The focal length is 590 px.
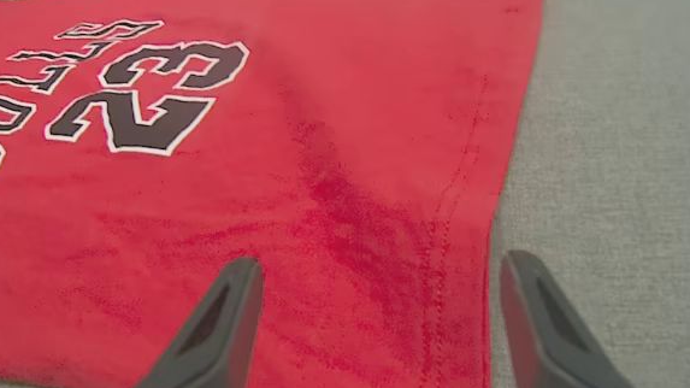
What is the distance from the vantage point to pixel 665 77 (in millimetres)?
243

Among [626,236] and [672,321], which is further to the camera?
[626,236]

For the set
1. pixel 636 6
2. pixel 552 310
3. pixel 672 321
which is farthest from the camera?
pixel 636 6

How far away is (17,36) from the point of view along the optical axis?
38.9 centimetres

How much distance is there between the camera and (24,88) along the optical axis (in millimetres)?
322

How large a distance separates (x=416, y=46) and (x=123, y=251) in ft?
0.52

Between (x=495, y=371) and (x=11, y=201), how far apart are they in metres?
0.20

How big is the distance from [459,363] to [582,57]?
166 millimetres

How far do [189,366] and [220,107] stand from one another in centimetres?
20.4

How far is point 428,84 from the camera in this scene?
254 millimetres

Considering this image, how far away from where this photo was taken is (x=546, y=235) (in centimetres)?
19.4

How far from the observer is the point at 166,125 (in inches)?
10.46

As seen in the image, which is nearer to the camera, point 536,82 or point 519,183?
point 519,183

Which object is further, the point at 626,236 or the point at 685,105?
the point at 685,105

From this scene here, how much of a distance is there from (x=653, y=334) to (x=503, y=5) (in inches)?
7.47

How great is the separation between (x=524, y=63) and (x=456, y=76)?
0.03 metres

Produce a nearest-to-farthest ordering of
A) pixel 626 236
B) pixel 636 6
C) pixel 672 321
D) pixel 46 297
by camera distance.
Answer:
pixel 672 321 < pixel 626 236 < pixel 46 297 < pixel 636 6

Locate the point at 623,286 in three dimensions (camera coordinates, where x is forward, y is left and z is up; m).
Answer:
(0.177, -0.085, -0.028)

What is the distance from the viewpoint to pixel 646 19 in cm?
28.1

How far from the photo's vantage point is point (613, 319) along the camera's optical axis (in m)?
0.17

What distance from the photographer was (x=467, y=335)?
16.2cm

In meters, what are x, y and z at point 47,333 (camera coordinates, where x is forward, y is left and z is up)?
(0.199, 0.098, -0.046)

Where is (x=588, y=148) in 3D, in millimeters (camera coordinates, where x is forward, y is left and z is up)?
(219, -91, 17)
